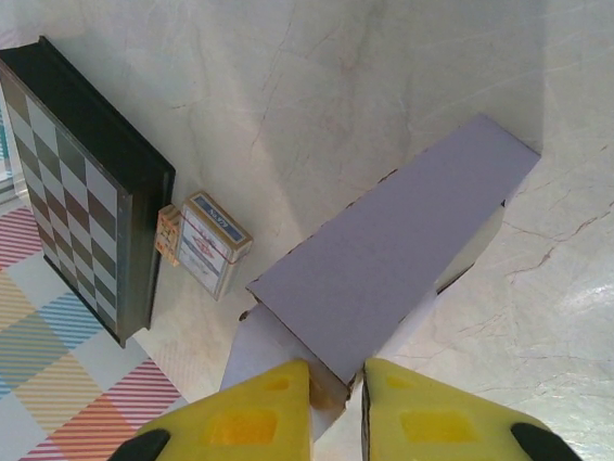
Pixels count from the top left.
Prompt: Left/right offset of the box at pixel column 213, row 243 with respect to the end effector in cm? Roughly is fine.
Response: Best guess: 9 cm to the left.

Prompt: Question for the scene: gripper goes 10 cm ahead in its facing direction — is the box at pixel column 213, row 243 still beyond it?
Response: yes

